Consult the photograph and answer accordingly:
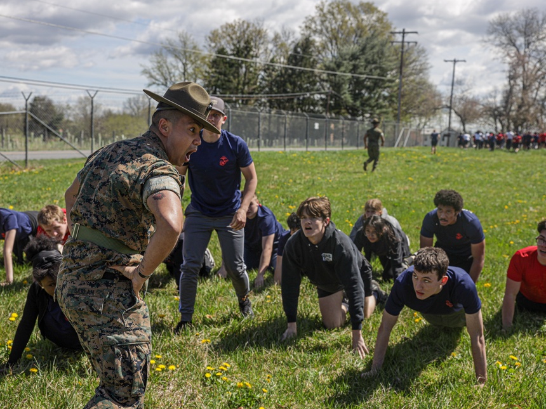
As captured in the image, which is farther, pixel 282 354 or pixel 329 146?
pixel 329 146

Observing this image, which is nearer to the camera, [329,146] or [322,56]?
[329,146]

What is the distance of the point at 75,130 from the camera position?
24.7 m

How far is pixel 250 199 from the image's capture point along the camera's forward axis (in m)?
4.69

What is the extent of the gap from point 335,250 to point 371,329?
0.97m

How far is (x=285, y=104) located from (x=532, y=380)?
143 feet

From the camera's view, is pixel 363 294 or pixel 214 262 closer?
pixel 363 294

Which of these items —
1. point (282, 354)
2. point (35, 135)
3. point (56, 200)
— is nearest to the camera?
point (282, 354)

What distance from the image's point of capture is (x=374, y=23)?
5393cm

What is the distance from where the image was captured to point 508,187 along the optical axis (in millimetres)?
15331

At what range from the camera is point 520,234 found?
30.6ft

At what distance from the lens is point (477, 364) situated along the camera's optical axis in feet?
13.0

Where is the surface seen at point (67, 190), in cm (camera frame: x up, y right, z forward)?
(7, -110, 277)

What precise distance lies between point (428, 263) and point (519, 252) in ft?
5.99

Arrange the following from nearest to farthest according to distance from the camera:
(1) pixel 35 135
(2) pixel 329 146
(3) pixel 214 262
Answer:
1. (3) pixel 214 262
2. (1) pixel 35 135
3. (2) pixel 329 146

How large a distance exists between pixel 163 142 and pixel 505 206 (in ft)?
36.9

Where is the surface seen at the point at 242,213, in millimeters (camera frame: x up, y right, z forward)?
(-79, -268, 4588)

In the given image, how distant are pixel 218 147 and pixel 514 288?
10.4ft

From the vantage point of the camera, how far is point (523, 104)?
175 feet

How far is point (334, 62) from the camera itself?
147 ft

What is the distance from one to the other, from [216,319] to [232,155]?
1.63 meters

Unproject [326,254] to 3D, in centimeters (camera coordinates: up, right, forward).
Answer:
(-45, 48, 463)

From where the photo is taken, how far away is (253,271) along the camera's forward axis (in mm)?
6761
